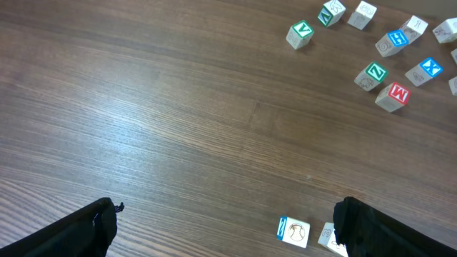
Suppose the pale wooden cube at pixel <393, 99> is moved to where the small wooden cube at pixel <300, 33> now sits. Which way does it go in the image, right or left?
Answer: left
Splitting the image with a vertical line between the pale wooden cube at pixel <393, 99> and the small wooden cube at pixel <300, 33>, is the small wooden cube at pixel <300, 33> in the left or right part?
Answer: left
